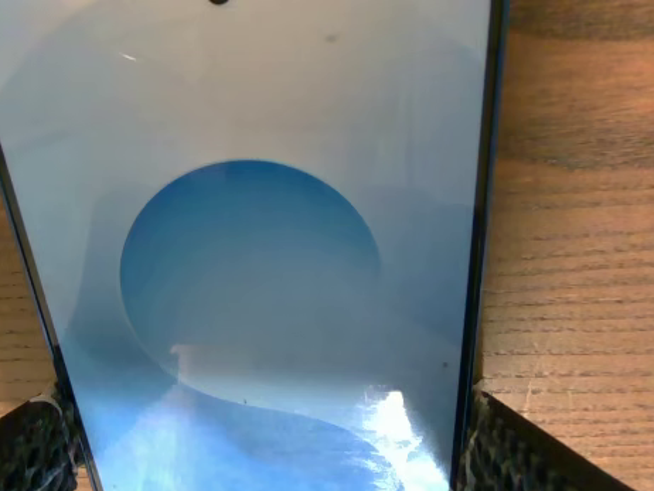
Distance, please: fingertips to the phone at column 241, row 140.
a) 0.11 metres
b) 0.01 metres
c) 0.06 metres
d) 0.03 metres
c
